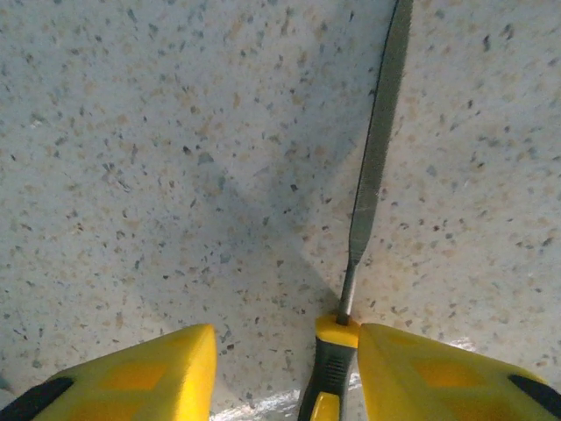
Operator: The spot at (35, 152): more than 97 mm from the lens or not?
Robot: yes
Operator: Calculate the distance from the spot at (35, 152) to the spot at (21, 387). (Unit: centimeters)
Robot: 9.7
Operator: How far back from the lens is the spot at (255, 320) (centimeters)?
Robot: 12.3
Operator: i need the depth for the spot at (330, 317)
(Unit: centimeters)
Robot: 11.6
